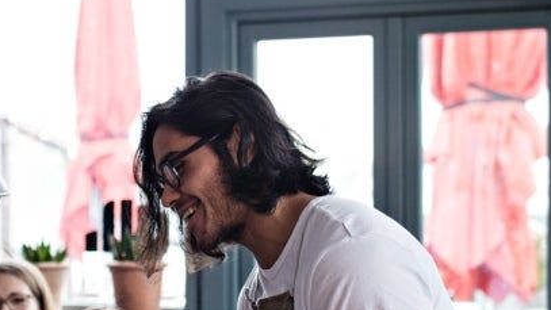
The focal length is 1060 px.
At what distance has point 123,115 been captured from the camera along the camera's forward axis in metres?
4.11

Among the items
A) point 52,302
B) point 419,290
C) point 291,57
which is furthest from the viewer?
point 291,57

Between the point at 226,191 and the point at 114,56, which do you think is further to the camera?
the point at 114,56

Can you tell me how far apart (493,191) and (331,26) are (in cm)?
82

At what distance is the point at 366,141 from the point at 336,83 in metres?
0.24

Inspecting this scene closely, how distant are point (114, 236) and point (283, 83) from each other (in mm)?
877

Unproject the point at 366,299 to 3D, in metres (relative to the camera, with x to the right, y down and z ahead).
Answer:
(0.13, 0.21, 1.57)

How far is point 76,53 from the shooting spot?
4.15 metres

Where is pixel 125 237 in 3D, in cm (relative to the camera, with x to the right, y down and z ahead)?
(-56, 31, 394)

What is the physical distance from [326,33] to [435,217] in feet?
2.51

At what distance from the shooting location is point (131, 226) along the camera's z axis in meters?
4.06

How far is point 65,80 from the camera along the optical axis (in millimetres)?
4223

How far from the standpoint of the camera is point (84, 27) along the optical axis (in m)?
4.14

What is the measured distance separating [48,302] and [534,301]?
1660 mm

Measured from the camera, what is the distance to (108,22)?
412 centimetres

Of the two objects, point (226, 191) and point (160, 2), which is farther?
point (160, 2)

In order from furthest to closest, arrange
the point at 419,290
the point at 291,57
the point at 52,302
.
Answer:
the point at 291,57, the point at 52,302, the point at 419,290

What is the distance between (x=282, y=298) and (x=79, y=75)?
8.27 ft

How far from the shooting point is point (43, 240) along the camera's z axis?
13.7ft

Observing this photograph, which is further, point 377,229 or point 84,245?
point 84,245

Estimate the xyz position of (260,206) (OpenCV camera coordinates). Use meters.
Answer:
(-0.03, 0.09, 1.80)

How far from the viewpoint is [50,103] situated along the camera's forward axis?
423 cm

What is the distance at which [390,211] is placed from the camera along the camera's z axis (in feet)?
12.5
